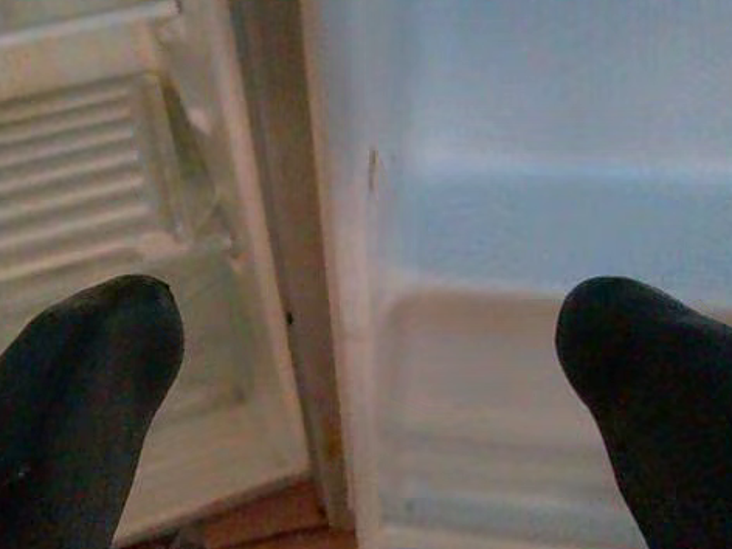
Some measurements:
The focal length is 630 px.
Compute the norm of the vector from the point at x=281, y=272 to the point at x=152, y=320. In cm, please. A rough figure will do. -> 24 cm or so.
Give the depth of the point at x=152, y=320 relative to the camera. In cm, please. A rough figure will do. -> Estimated at 9 cm.
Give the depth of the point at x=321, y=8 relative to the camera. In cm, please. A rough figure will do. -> That's 15 cm.
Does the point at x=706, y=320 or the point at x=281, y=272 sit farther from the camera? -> The point at x=281, y=272, by depth.
